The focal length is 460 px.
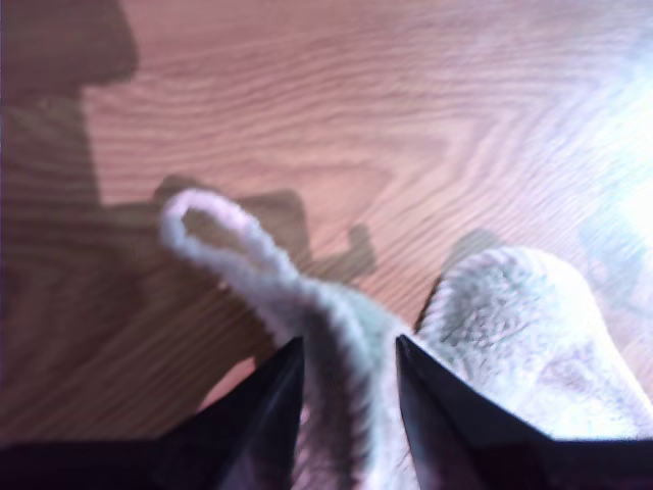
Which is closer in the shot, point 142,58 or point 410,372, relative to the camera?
point 410,372

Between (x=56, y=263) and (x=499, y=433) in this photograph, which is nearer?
(x=499, y=433)

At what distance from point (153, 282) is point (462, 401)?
93mm

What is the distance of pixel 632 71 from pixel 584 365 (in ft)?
0.623

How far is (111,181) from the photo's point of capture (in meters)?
0.130

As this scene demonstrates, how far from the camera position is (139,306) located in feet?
0.440

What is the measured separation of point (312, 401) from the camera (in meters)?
0.142

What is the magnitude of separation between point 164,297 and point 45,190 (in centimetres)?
4.2

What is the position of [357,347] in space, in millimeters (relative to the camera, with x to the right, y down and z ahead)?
(7, 29, 138)

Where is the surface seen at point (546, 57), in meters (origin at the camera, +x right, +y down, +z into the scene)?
(0.112, -0.101, 0.244)

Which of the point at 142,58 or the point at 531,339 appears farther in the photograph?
the point at 531,339

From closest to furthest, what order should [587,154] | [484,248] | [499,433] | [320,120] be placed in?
[499,433] → [320,120] → [484,248] → [587,154]

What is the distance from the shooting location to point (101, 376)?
0.423 feet

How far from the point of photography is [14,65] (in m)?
0.118

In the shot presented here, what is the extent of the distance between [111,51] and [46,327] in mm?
78

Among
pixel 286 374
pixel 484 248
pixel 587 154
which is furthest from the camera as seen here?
pixel 587 154

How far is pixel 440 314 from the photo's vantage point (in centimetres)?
19.0

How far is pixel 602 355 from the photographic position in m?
0.257

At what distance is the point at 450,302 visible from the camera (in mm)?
192

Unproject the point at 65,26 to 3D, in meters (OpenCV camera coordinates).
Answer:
(-0.072, -0.061, 0.125)

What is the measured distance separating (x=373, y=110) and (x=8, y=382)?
0.147 m

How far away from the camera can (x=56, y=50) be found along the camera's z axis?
0.123 metres

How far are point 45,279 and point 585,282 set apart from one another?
0.259 m
